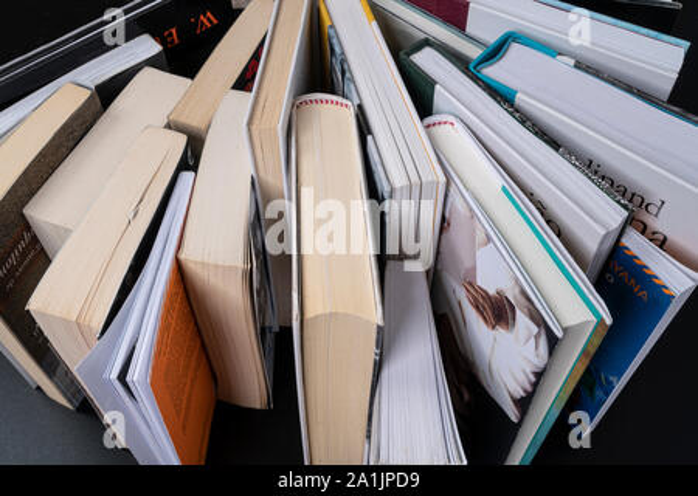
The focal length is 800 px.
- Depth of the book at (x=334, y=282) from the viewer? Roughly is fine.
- The book at (x=334, y=282) sits about 41 cm away.
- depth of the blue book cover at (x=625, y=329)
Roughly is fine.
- The depth is 42 cm.
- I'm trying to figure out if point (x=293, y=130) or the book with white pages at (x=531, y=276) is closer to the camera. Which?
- The book with white pages at (x=531, y=276) is nearer the lens.
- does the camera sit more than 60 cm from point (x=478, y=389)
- No.
